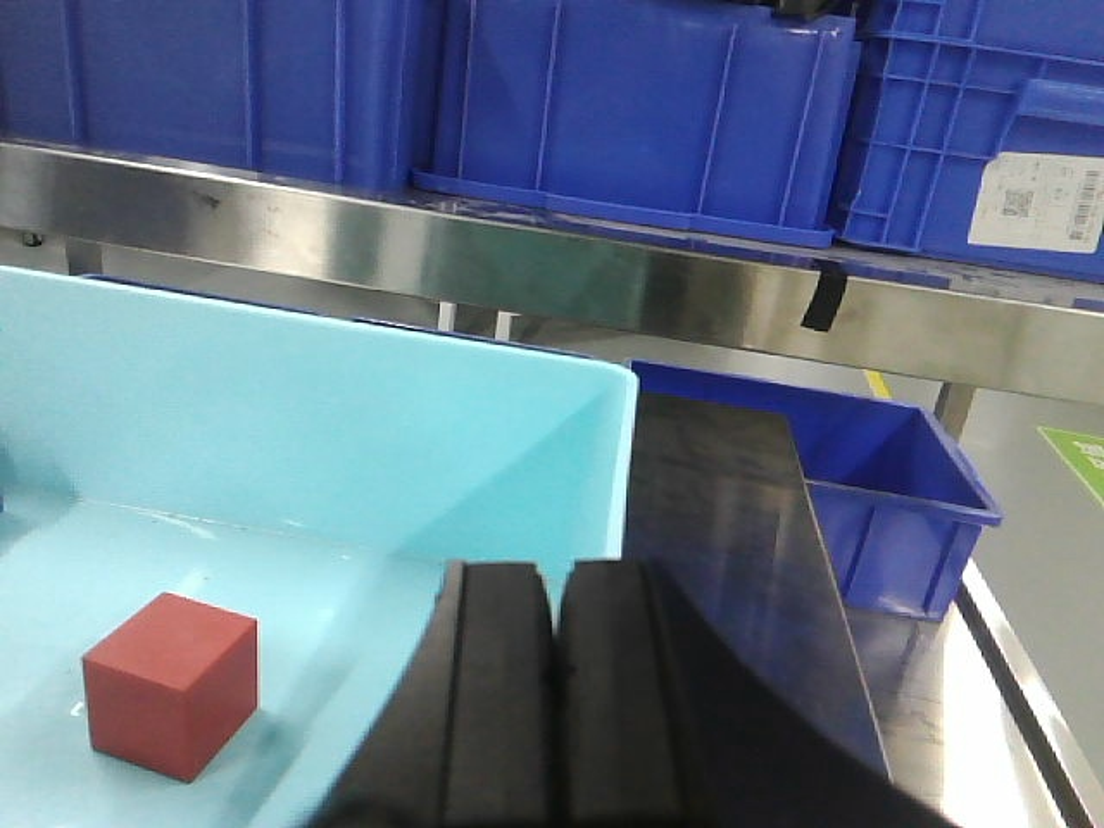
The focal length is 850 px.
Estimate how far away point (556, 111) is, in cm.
70.7
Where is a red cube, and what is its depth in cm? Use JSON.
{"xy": [173, 685], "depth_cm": 23.5}
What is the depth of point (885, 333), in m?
0.545
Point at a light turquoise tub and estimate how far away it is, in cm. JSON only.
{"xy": [516, 433], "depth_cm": 33.9}
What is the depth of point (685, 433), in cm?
54.0
